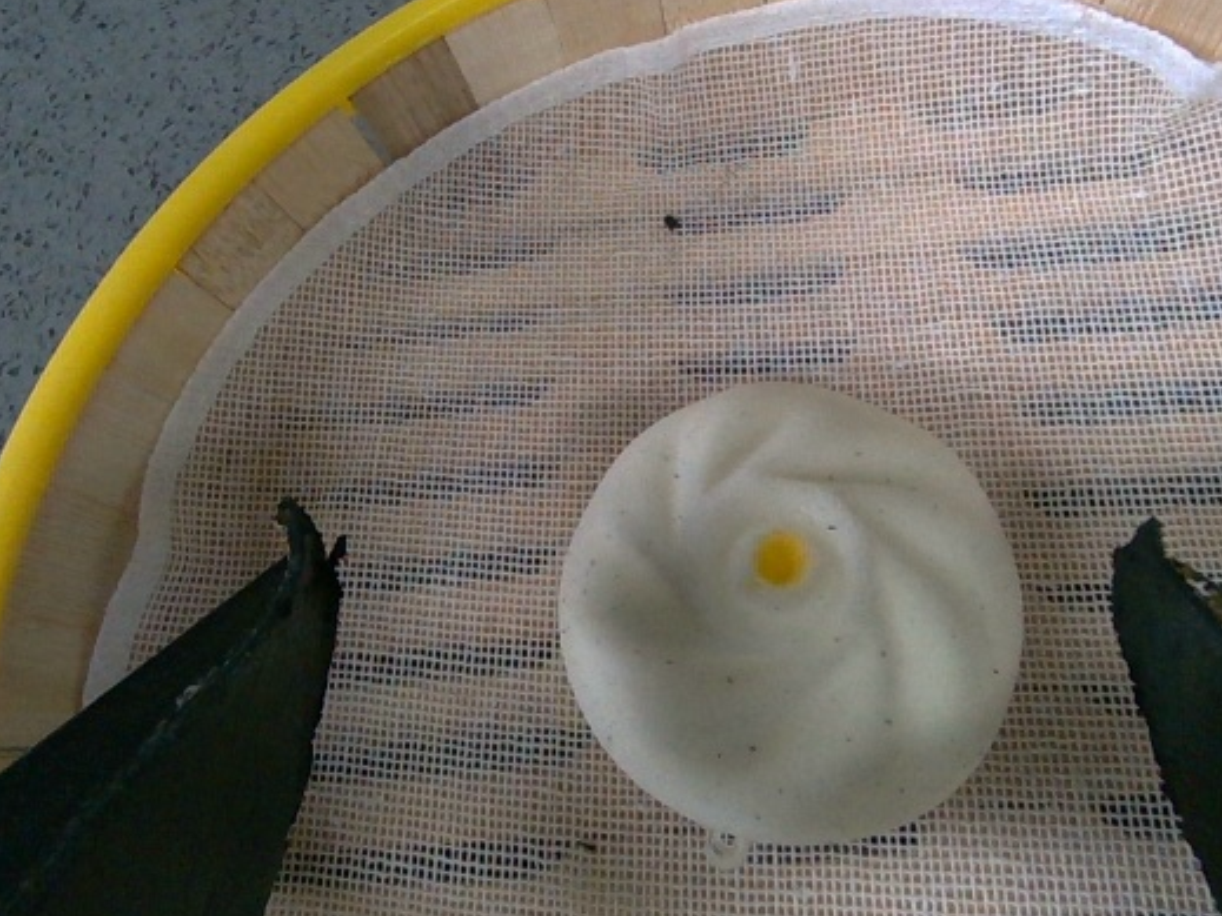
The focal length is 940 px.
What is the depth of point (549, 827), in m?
0.125
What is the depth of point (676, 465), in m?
0.114
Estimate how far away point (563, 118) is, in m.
0.159
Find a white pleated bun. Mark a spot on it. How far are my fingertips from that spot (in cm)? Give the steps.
Where the fingertips would meet: at (712, 576), depth ≈ 10.2 cm
White pleated bun: at (789, 615), depth ≈ 10.2 cm
Ahead = object depth − fingertip depth = 10.2 − 10.2 = 0.0 cm
Right of the fingertips ≈ 0.8 cm
Down from the fingertips ≈ 0.4 cm
Total distance = √(ahead² + right² + down²) = √(0.0² + 0.8² + 0.4²) = 0.9 cm
